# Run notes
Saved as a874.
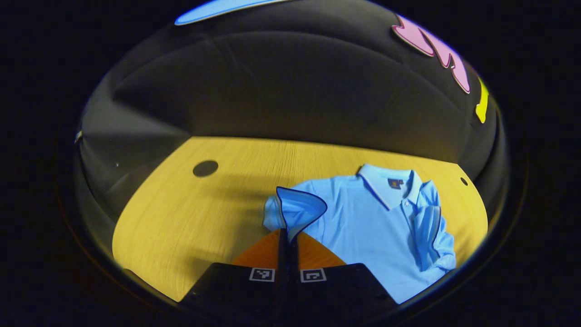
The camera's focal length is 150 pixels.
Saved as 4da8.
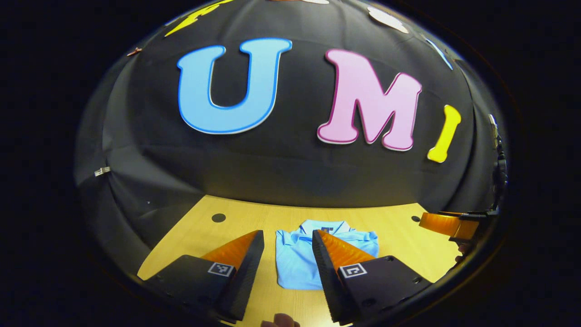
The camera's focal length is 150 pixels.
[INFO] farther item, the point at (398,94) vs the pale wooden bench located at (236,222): the pale wooden bench located at (236,222)
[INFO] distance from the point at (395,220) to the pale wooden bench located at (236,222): 62.1cm
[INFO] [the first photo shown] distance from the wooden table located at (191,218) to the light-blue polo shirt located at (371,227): 26.8cm
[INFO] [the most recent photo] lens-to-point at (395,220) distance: 44.3cm
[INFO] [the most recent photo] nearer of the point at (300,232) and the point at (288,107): the point at (288,107)
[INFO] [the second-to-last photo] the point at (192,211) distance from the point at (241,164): 13.3cm
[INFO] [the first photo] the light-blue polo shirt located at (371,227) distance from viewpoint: 17.5cm
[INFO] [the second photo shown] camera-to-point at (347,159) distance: 40.1cm
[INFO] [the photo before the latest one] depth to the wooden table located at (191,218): 16.5cm
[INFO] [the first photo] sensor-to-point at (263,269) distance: 6.0cm
